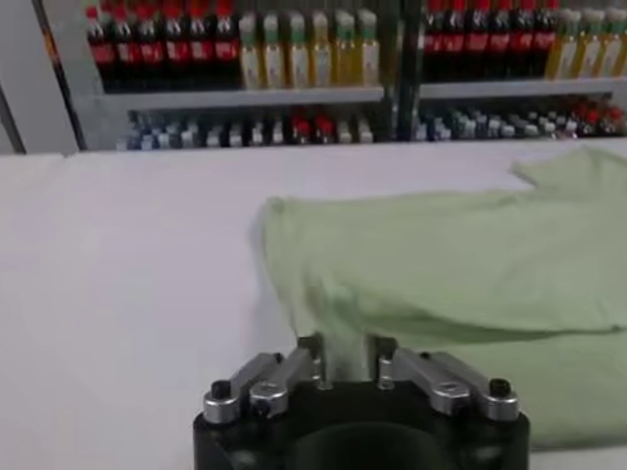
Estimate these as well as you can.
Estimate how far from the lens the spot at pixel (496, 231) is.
Around 446 mm.
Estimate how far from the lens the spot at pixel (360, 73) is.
Around 1304 mm.
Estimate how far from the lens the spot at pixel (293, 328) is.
Around 342 mm.
